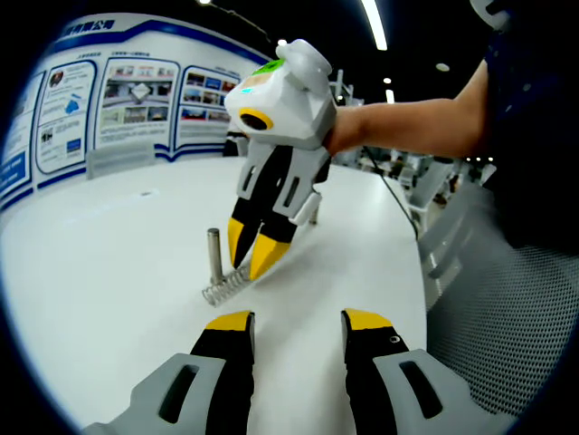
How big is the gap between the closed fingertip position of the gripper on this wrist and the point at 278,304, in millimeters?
58

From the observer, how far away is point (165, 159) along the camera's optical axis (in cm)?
177.1

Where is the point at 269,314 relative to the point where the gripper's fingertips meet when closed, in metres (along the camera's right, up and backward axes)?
(-0.025, -0.023, -0.039)

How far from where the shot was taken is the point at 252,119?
0.123m

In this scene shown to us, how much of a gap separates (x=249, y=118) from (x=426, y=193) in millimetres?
1243

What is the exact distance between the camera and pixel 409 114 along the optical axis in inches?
6.52

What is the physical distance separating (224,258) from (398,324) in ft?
0.680

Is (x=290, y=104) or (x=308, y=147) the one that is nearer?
(x=290, y=104)

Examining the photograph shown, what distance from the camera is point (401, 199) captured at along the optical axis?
69.9 cm

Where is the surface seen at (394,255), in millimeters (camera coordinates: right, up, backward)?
(165, -54, -281)

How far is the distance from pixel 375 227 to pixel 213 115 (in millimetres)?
2517

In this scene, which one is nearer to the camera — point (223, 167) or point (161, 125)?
point (223, 167)

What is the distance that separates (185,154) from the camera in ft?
6.439

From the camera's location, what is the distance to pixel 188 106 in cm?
171.8

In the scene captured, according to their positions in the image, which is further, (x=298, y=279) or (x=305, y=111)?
(x=298, y=279)

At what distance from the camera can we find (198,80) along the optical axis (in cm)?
163.4

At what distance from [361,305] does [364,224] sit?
24.1cm

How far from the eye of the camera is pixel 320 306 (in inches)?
6.71

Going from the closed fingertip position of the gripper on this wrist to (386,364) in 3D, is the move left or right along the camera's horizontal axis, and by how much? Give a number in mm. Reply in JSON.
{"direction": "right", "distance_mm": 31}

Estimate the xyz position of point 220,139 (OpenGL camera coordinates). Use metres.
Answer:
(-1.007, 1.133, -2.307)

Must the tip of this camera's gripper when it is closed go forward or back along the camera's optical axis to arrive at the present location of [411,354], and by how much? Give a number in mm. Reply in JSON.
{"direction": "back", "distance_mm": 64}

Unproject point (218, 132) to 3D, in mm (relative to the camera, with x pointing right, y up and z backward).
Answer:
(-1018, 1204, -2243)

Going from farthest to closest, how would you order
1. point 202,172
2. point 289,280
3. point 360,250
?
point 202,172, point 360,250, point 289,280

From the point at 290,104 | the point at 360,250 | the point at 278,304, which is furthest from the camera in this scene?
the point at 360,250

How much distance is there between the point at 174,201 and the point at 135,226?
0.435 ft

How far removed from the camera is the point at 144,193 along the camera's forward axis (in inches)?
15.28

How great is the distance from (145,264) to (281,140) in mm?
206
